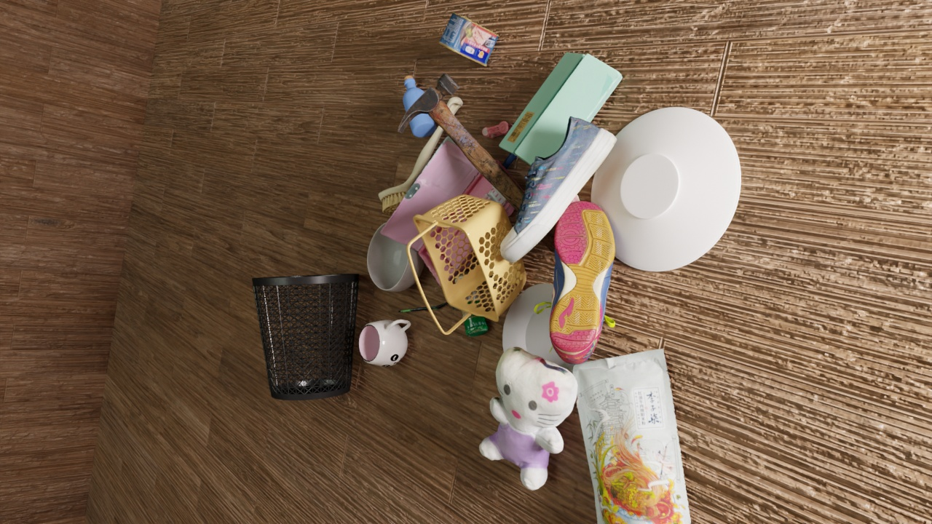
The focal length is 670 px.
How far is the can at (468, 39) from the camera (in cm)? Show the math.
Edge pixels: (445, 27), (492, 50)
True size across the view ≈ 9.2 cm
Size in the image = √((492 - 445)² + (50 - 27)²) = 52 px
Depth = focal length · true size / size in the image = 670 · 9.2 / 52 = 118.5 cm
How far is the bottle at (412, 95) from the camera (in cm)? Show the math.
Edge pixels: (406, 76), (426, 137)
True size across the view ≈ 12.6 cm
Size in the image = √((426 - 406)² + (137 - 76)²) = 64 px
Depth = focal length · true size / size in the image = 670 · 12.6 / 64 = 131.9 cm
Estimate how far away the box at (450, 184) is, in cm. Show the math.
Edge pixels: (382, 234), (466, 157)
True size across the view ≈ 19.7 cm
Size in the image = √((466 - 382)² + (234 - 157)²) = 114 px
Depth = focal length · true size / size in the image = 670 · 19.7 / 114 = 115.8 cm
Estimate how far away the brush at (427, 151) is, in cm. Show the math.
Edge pixels: (461, 100), (381, 209)
True size across the view ≈ 26.0 cm
Size in the image = √((461 - 381)² + (209 - 100)²) = 135 px
Depth = focal length · true size / size in the image = 670 · 26.0 / 135 = 129.0 cm
